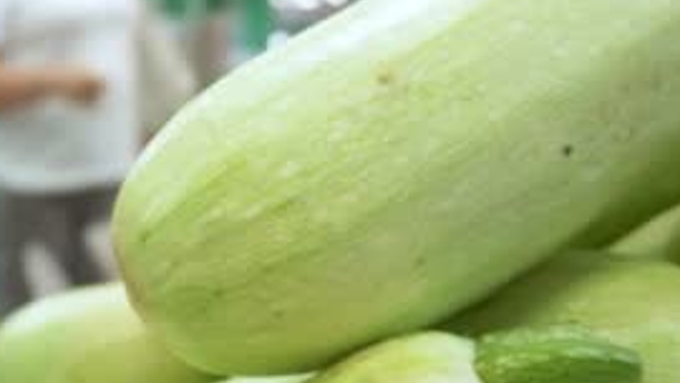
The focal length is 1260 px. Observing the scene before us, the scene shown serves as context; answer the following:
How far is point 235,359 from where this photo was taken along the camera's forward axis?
0.50m

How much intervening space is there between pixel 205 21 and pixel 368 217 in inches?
149

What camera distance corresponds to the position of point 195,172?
0.48 metres

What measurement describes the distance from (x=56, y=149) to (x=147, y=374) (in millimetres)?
1756

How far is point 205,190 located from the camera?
48 centimetres

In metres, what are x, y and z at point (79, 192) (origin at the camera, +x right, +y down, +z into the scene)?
(-0.51, 0.00, 2.44)

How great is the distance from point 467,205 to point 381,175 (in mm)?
35

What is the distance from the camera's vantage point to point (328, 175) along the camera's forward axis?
472 mm

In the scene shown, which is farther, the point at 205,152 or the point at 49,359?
the point at 49,359

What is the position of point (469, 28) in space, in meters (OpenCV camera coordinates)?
(0.05, -0.06, 0.49)

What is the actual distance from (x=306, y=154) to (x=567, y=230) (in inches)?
4.4

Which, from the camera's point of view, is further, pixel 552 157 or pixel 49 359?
pixel 49 359

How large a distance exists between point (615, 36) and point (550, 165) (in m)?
0.06

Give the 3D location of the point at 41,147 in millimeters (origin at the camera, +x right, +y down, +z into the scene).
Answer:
(-574, -84, 2393)

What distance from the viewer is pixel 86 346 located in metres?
0.73

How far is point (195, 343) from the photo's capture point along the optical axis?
0.49 metres

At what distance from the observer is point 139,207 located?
0.49m

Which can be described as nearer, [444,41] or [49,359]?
[444,41]

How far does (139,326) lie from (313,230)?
281mm

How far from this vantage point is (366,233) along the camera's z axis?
1.54ft

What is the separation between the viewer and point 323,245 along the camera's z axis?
47 cm
